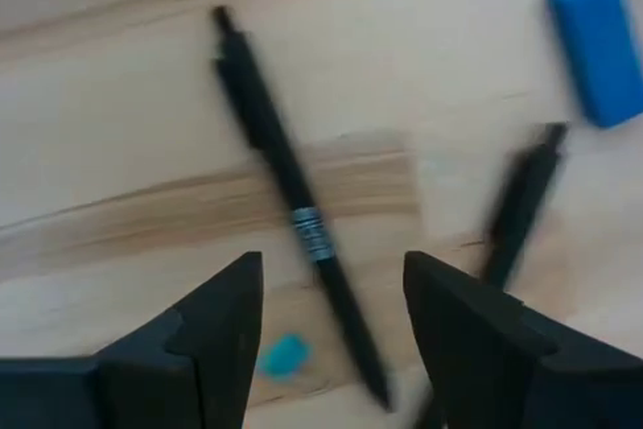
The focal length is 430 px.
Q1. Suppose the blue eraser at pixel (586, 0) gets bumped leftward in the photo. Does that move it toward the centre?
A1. yes

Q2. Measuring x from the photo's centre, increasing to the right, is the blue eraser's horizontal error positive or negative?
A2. positive

